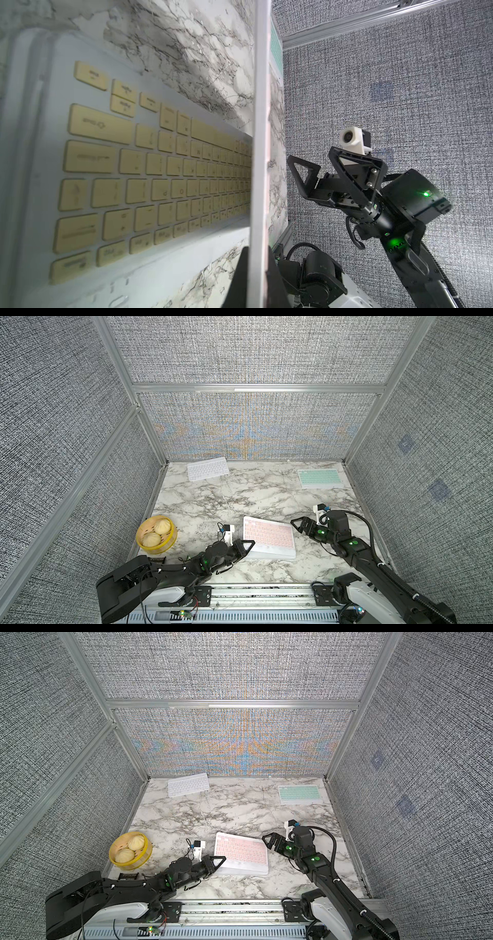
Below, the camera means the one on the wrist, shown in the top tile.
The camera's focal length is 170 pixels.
The segment joining the spot at x=260, y=256 and the pale yellow keypad at x=148, y=170 has a length of 3.7 inches.
The segment joining the spot at x=215, y=268 and the spot at x=77, y=20 has a length of 9.3 inches.
The segment joining the spot at x=282, y=167 and the spot at x=222, y=259 has a length of 16.5 inches.
The segment joining the spot at x=434, y=26 and the spot at x=216, y=215 has a length of 35.5 inches.
Subtracting the depth of the pale yellow keypad at x=148, y=170 from that of the spot at x=222, y=259 gives 4.3 inches.
The spot at x=215, y=268 lies at roughly 8.3 inches from the camera.
